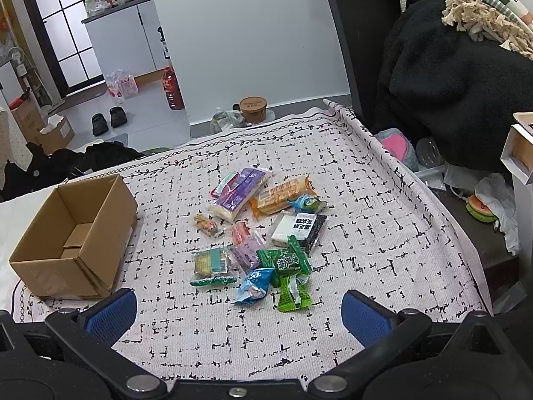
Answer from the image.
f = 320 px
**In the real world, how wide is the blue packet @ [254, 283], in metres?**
0.035 metres.

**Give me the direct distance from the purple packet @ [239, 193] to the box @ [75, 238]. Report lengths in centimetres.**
33.0 centimetres.

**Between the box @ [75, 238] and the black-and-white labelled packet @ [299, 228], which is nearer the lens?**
The black-and-white labelled packet.

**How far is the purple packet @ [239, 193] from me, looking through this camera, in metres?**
0.522 metres.

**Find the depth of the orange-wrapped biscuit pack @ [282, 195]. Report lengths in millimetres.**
493 millimetres.

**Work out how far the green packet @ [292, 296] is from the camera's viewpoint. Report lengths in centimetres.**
37.0 centimetres.

